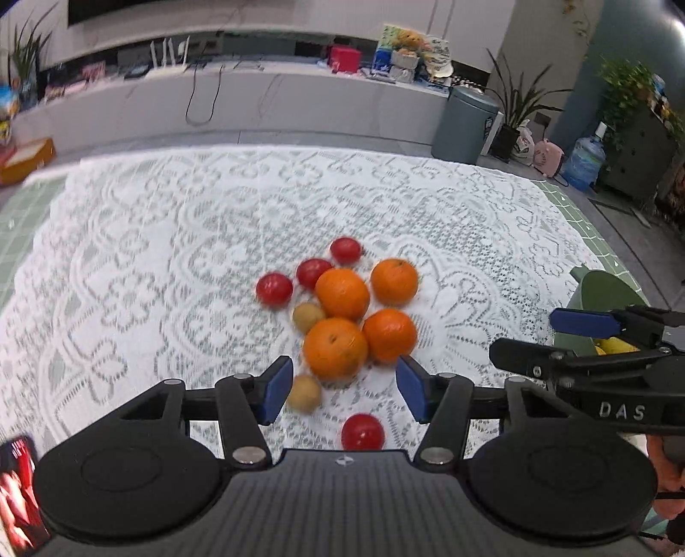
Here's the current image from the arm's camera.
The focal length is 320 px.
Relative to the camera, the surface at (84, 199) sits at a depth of 0.32 m.
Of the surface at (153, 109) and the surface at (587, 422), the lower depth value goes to the surface at (587, 422).
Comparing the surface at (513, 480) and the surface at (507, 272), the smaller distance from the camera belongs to the surface at (513, 480).
